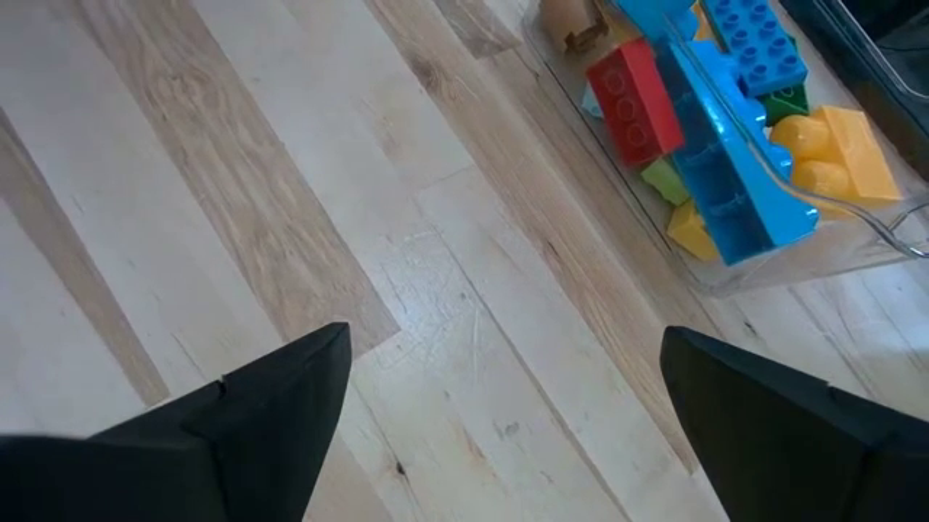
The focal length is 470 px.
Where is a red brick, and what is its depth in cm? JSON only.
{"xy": [635, 96], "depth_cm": 26.2}
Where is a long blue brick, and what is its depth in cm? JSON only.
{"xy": [726, 157], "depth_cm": 25.4}
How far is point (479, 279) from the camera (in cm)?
24.2
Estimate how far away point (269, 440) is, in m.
0.071
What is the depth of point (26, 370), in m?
0.167
